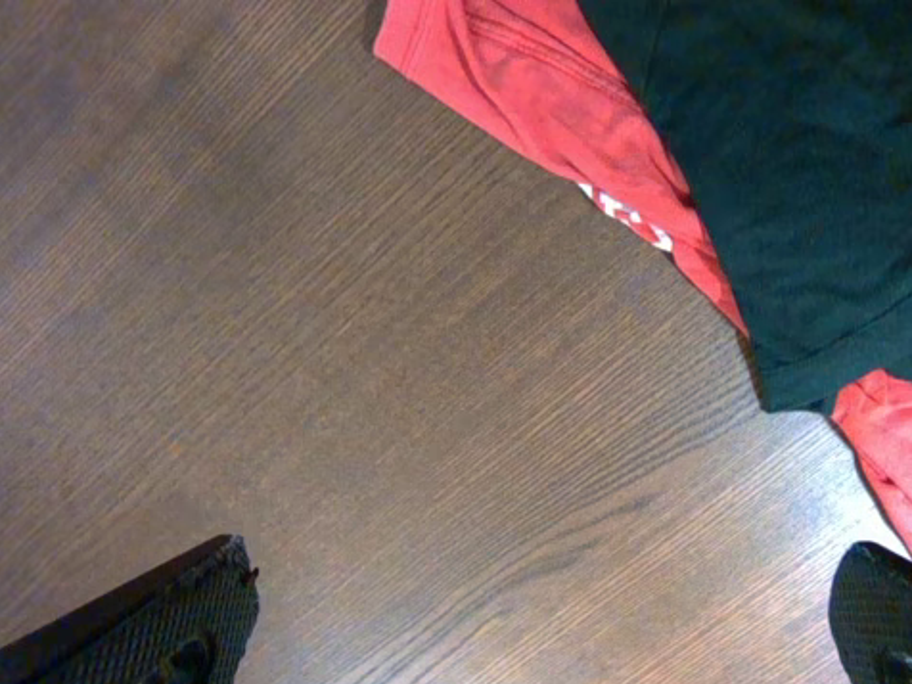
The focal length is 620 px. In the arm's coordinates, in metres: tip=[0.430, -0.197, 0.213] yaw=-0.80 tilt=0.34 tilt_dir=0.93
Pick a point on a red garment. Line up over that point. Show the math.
Red garment: pixel (506, 58)
Spot straight below the gripper: (568, 369)
Gap right in the image ≈ -0.030 m
Gap up in the image ≈ 0.147 m
Image right, in the arm's axes = (cos(yaw), sin(yaw)) = (cos(-0.80), sin(-0.80)) = (0.697, -0.717)
Image up, in the arm's axes = (-sin(yaw), cos(yaw)) = (0.717, 0.697)
Move = gap right * image right + gap up * image up = -0.030 * (0.697, -0.717) + 0.147 * (0.717, 0.697) = (0.084, 0.124) m
Target = tip + move = (0.430, -0.197) + (0.084, 0.124) = (0.514, -0.073) m
Length of the move = sqrt(0.084^2 + 0.124^2) = 0.150 m
Lined up before the move (within 0.02 m)? 0.150 >= 0.02, so no
